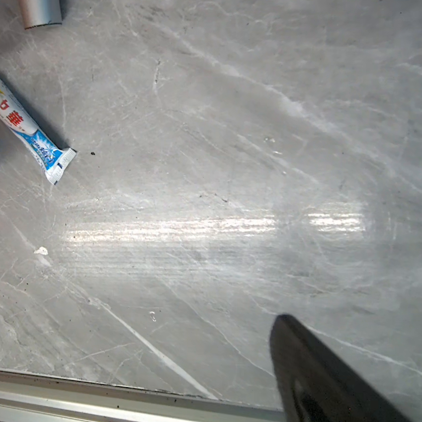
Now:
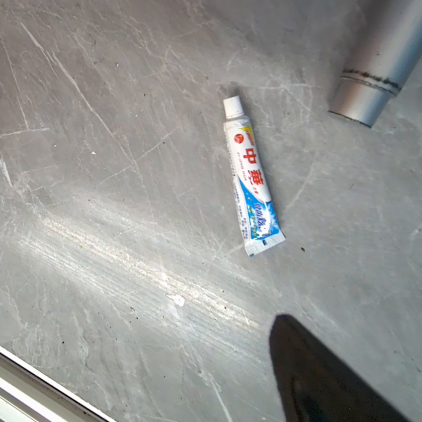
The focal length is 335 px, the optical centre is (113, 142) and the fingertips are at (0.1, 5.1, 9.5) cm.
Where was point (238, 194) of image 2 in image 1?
[21, 139]
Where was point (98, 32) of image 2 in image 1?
out of view
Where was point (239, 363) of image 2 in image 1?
[109, 276]
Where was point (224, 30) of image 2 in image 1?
out of view
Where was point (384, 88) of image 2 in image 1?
out of view
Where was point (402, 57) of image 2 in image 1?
out of view
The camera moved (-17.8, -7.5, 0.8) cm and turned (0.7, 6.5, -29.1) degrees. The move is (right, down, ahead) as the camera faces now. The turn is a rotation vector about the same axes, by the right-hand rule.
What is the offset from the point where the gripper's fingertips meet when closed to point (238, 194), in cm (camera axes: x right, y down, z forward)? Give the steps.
Match in image 1: (21, 139)
Lens distortion: small
Corrected for the turn = (21, 139) rotated by (-0.7, -6.5, 29.1) degrees = (-7, 87)
Disparity in x = -7 - 238 = -245 px
Pixels from centre = -7 - 113 = -120 px
Depth = (focal length * move right - pixels from centre * move ahead) / disparity = (335 * (-17.8) - (-120) * 0.8) / (-245) = (-5963 - (-96)) / (-245) = -5867 / (-245) = 23.9 cm
Right of the camera ≈ 8.9 cm
Down from the camera ≈ 3.5 cm
From the fingertips = (right, down, depth) - fingertips = (8.9, 3.5, 23.9) - (0.1, 5.1, 9.5) = (8.8, -1.6, 14.4) cm
Would closing now pinch that exact spot? no
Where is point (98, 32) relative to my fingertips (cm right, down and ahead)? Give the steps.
Match in image 1: out of view, so can't triangulate
Depth ≈ 27.3 cm
Right of the camera ≈ -1.2 cm
Down from the camera ≈ -8.4 cm
From the fingertips = (right, down, depth) - fingertips = (-1.2, -8.4, 27.3) - (0.1, 5.1, 9.5) = (-1.3, -13.5, 17.8) cm
Would closing now pinch that exact spot? no
